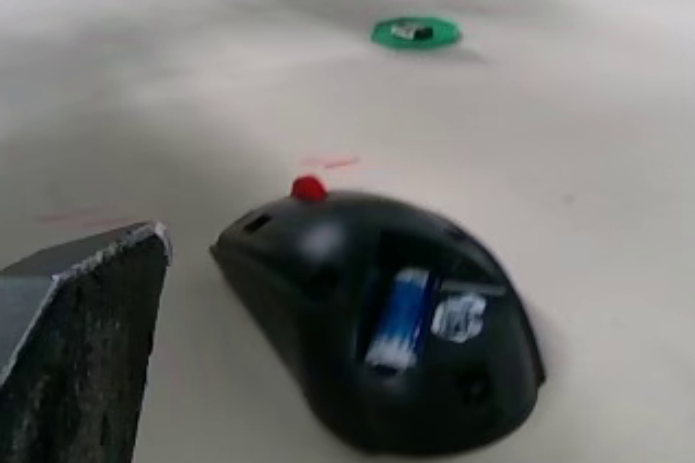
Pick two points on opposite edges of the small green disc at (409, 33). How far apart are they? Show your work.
Real size ≈ 4.7 cm
Endpoints: (372, 33), (460, 33)
Apparent size = 460 − 372 = 88 px
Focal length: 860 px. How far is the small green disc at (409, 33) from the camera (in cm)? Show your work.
Distance from the camera = focal length × real size ÷ apparent size = 860 × 4.7 ÷ 88 = 45.9 cm
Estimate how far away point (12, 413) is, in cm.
6.3
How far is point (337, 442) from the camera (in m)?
0.196
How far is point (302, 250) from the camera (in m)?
0.224
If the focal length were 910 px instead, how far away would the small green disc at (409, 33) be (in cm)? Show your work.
Distance from the camera = focal length × real size ÷ apparent size = 910 × 4.7 ÷ 88 = 48.6 cm
